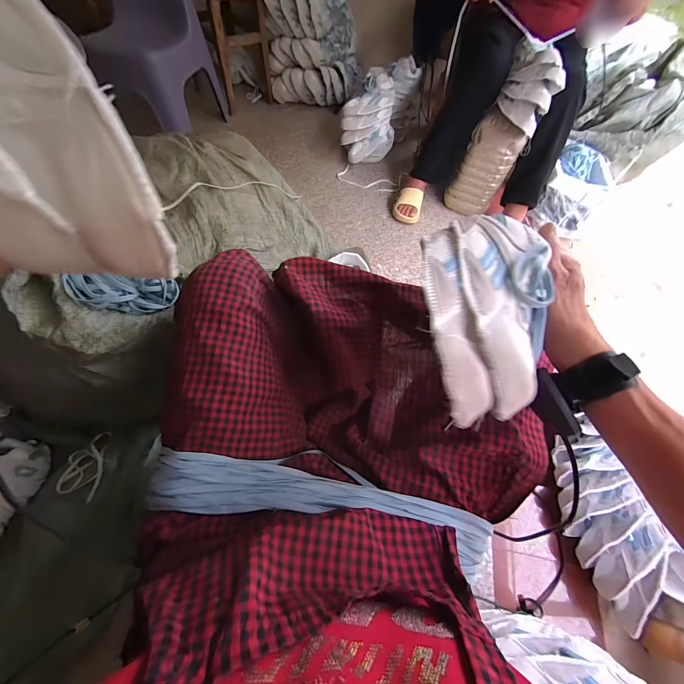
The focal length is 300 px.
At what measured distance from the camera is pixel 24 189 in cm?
11.4

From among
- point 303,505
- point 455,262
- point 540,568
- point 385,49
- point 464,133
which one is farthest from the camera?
point 385,49

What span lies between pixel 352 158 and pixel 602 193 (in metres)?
0.92

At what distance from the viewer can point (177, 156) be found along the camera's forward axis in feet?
2.18

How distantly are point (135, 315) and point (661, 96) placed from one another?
1.74 metres

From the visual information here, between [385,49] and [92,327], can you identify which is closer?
[92,327]

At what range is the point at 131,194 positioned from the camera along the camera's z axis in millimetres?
126

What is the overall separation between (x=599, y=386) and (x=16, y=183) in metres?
0.41

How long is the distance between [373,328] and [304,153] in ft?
4.03

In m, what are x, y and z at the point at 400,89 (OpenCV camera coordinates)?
(0.235, -1.017, 1.200)

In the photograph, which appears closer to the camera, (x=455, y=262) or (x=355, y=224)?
(x=455, y=262)

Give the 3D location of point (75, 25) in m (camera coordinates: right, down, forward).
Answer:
(-1.262, -1.502, 1.411)

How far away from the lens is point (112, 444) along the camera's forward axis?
2.223ft

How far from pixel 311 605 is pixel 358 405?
0.25m

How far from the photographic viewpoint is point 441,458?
0.35m

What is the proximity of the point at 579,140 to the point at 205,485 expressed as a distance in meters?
1.62

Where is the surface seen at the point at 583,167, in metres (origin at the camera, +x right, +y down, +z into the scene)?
(0.905, -0.652, 1.114)

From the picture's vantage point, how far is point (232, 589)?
0.20 metres

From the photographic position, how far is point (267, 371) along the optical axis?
395 millimetres

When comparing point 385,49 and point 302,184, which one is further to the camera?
point 385,49

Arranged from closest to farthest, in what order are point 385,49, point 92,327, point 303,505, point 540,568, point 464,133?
point 303,505
point 92,327
point 540,568
point 464,133
point 385,49

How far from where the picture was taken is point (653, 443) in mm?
245

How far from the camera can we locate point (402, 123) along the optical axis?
1324 millimetres
